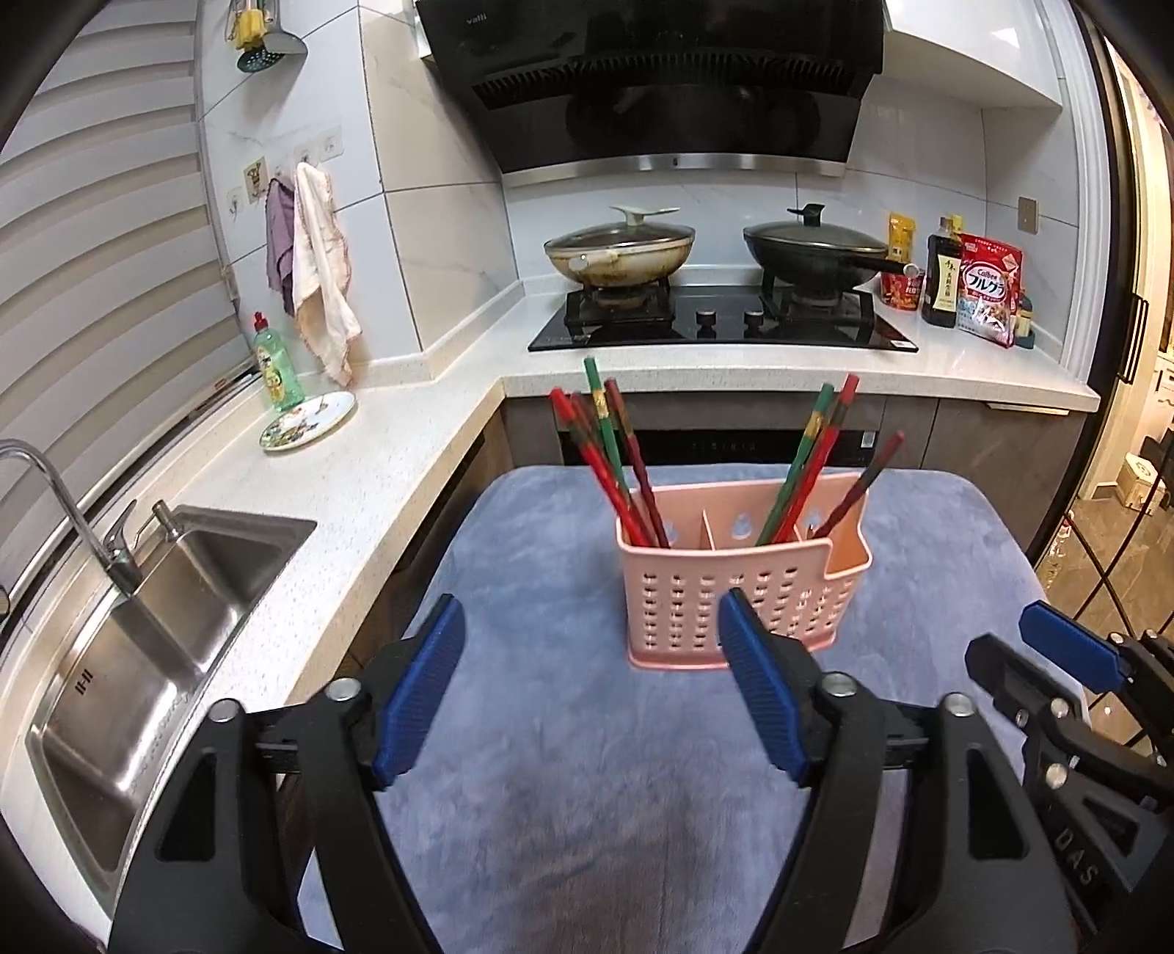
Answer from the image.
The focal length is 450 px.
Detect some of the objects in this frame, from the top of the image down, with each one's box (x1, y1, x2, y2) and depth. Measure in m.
1. white towel: [293, 163, 362, 386]; 0.685 m
2. black frying pan: [744, 203, 911, 299]; 0.694 m
3. beige wok with lid: [544, 205, 696, 288]; 0.762 m
4. dark sauce bottle: [921, 215, 963, 327]; 0.758 m
5. black gas stove: [529, 275, 918, 353]; 0.846 m
6. green dish soap bottle: [254, 312, 305, 412]; 0.779 m
7. red chopstick: [772, 374, 859, 544]; 0.275 m
8. red chopstick: [605, 379, 670, 549]; 0.289 m
9. green chopstick: [755, 383, 835, 546]; 0.275 m
10. red chopstick: [550, 388, 652, 547]; 0.264 m
11. white plate: [260, 391, 357, 453]; 0.709 m
12. pink plastic basket: [616, 473, 872, 669]; 0.282 m

